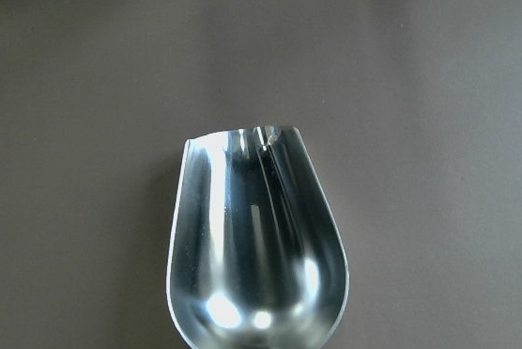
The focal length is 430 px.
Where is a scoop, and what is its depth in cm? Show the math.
Location: (258, 283)
Endpoints: (167, 274), (347, 274)
Size in pixels = 347 − 167 = 180 px
Actual size ≈ 9.9 cm
Distance from the camera = focal length × actual size / size in pixels = 430 × 9.9 / 180 = 23.6 cm
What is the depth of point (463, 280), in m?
0.267
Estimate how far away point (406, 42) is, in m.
0.291
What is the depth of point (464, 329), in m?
0.263
